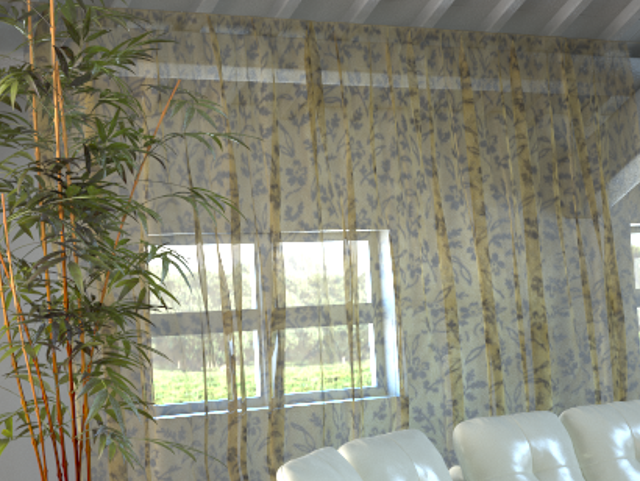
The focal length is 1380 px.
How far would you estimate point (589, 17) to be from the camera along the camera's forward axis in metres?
7.61

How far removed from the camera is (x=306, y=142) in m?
11.7

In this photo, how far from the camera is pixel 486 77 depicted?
1206 cm

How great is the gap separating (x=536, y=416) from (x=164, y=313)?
6.59 metres

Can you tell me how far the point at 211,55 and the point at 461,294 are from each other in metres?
2.94

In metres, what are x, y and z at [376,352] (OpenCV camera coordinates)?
(0.45, 0.87, 11.03)

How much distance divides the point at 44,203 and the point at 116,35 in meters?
6.79

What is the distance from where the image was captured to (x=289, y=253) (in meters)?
11.6

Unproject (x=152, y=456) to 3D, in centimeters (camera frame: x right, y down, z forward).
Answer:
(-132, 168, 1097)

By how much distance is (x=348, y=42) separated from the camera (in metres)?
11.8

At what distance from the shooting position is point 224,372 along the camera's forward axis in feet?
37.3

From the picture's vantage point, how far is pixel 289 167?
11.7 metres

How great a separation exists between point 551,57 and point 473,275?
209 cm

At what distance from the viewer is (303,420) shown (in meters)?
11.2

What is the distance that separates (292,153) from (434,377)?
2215mm

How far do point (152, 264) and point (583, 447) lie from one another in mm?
6819

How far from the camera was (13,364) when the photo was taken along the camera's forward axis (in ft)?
15.6

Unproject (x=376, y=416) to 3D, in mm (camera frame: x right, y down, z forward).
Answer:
(456, 1406, 11318)
